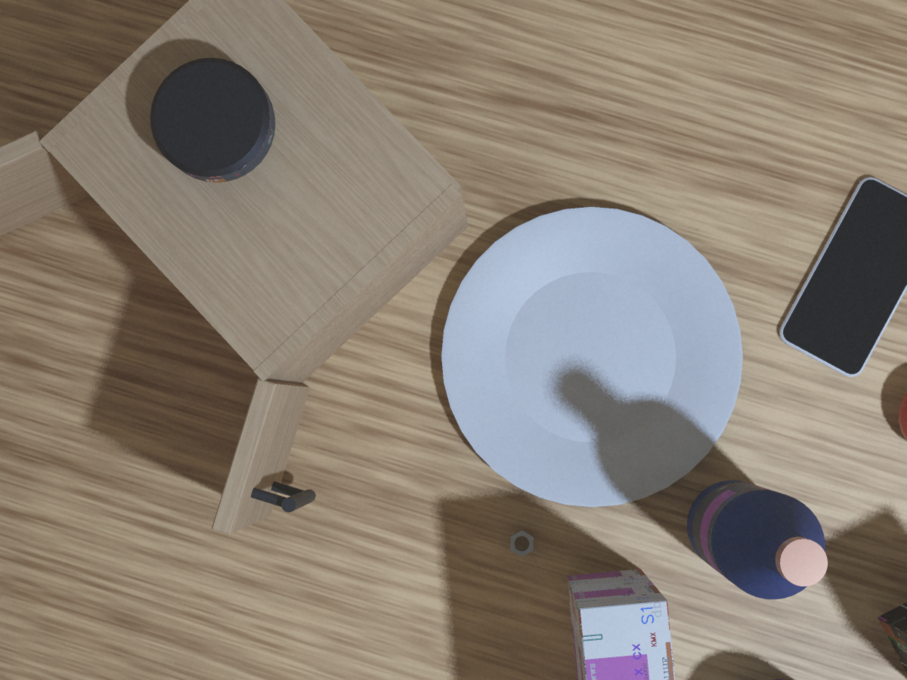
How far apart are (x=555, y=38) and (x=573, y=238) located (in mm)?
174

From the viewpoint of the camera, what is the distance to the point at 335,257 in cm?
108.2

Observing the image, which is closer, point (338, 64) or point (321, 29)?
point (338, 64)

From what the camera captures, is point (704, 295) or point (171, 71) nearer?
point (171, 71)

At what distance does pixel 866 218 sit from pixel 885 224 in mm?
16

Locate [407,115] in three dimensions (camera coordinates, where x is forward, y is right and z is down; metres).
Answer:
(1.280, -0.039, -0.192)

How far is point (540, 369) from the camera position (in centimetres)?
126.2

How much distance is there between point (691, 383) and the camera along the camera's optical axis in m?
1.252

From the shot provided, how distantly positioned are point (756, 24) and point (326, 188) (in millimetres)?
427

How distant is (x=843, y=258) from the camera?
4.111 feet

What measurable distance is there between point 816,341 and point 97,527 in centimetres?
62.6

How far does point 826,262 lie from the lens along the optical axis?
1253 mm

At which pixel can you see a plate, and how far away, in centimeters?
(592,357), 126.1 centimeters

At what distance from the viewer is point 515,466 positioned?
1.245m

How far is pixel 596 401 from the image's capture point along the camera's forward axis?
1259 millimetres

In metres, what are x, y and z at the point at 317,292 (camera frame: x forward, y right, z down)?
(1.082, -0.098, -0.035)

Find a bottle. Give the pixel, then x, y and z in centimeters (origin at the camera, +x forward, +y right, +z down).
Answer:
(757, 539), at (102.6, 20.8, 13.6)

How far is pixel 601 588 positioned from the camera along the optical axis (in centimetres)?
115.1
